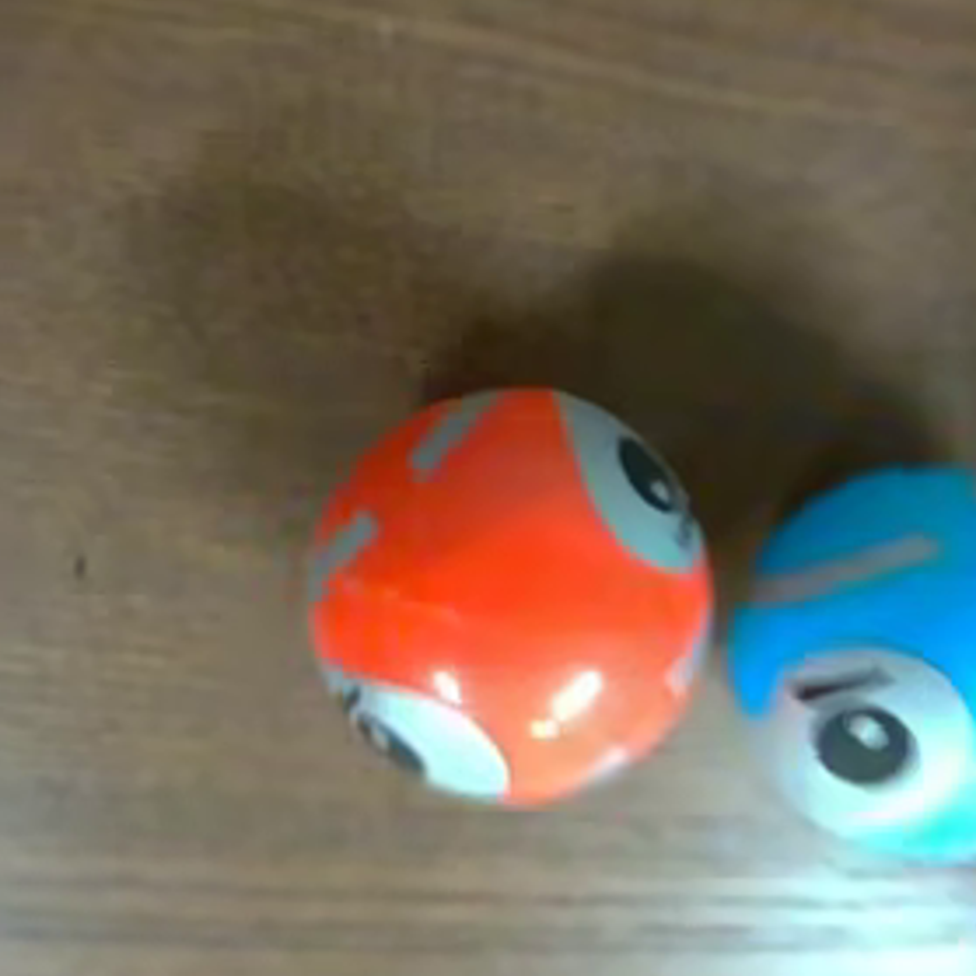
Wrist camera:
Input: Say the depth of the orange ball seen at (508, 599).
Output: about 14.4 cm
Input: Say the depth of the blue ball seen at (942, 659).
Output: about 15.0 cm
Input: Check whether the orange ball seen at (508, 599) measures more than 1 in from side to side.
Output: yes
